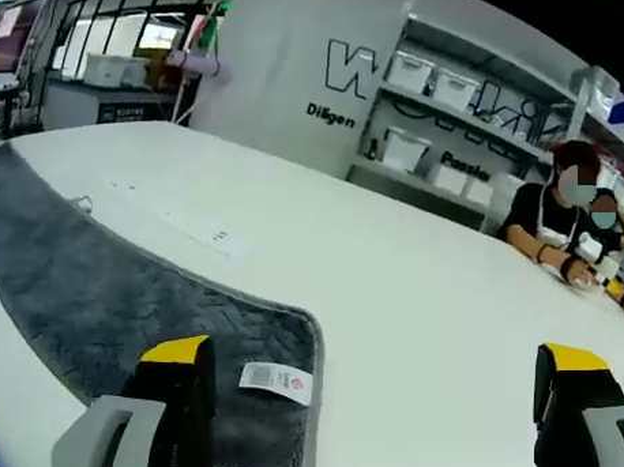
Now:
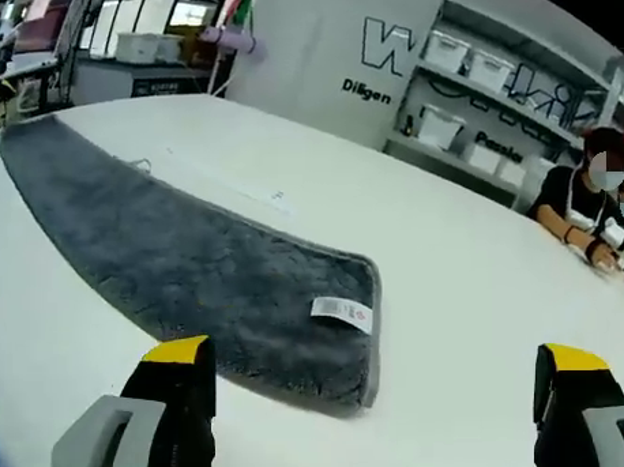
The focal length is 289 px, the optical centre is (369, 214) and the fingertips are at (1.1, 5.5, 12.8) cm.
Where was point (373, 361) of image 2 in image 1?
[310, 439]
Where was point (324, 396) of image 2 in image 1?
out of view
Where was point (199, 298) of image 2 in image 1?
[120, 362]
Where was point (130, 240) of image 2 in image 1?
[59, 289]
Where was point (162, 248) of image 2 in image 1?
[89, 300]
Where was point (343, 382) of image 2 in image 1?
out of view
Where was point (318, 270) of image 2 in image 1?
[252, 328]
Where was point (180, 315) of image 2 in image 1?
[100, 381]
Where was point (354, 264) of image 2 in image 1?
[294, 319]
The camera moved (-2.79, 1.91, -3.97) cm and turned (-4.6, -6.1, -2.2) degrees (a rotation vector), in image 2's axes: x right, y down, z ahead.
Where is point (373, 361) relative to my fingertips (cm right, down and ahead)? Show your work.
In image 1: (310, 439)
Lens distortion: too large to triangulate
Depth: about 17.8 cm
Right of the camera: about 0.3 cm
Down from the camera: about 10.0 cm
From the fingertips = (right, down, depth) - fingertips = (0.3, 10.0, 17.8) - (1.1, 5.5, 12.8) = (-0.8, 4.5, 5.0) cm
Between the fingers? no
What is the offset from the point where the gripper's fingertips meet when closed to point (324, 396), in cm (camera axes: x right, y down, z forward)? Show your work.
In image 1: out of view, so can't triangulate
Depth: about 14.9 cm
Right of the camera: about -2.7 cm
Down from the camera: about 11.2 cm
From the fingertips = (right, down, depth) - fingertips = (-2.7, 11.2, 14.9) - (1.1, 5.5, 12.8) = (-3.8, 5.7, 2.1) cm
Between the fingers? no
